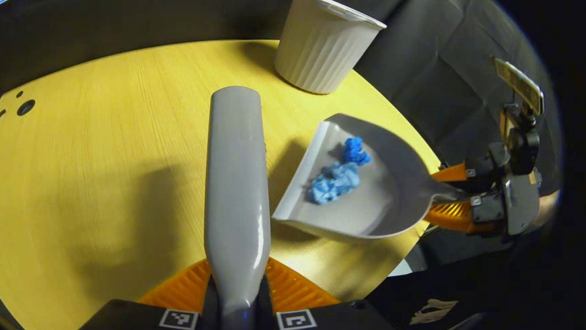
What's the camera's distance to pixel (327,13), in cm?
27.8 cm or so.
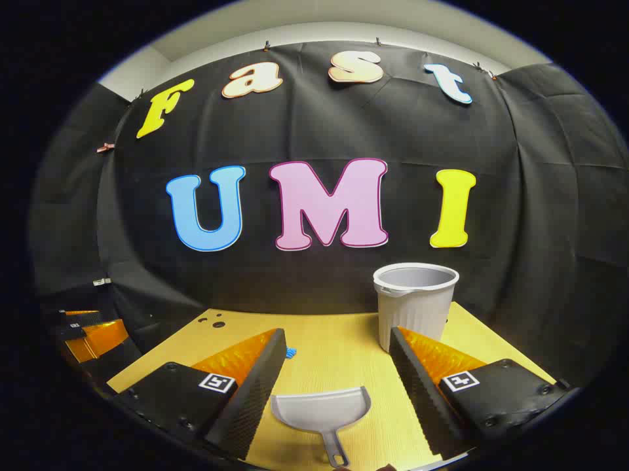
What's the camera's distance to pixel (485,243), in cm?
61.3 cm or so.
